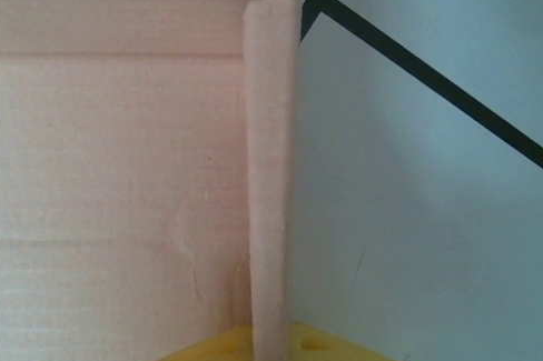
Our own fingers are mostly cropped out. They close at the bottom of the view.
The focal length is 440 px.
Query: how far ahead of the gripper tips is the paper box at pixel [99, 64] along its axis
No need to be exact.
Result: 2 cm
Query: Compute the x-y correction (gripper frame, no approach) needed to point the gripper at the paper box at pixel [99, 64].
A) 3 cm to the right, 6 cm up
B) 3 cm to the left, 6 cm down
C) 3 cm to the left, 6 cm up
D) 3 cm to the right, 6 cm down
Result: C
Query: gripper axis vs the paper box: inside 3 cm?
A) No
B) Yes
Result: A
